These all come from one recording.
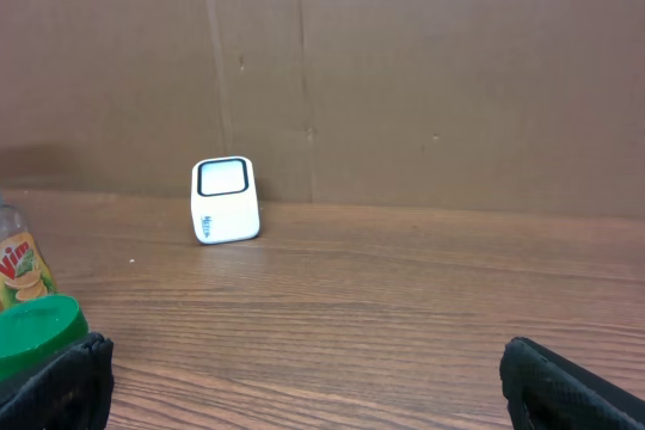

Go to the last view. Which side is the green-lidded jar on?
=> Left
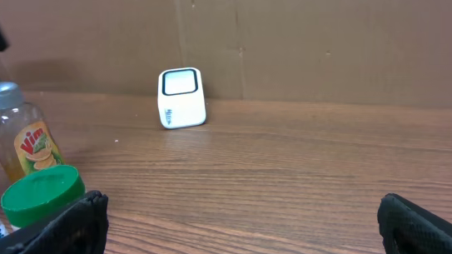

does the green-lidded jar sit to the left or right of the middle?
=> Left
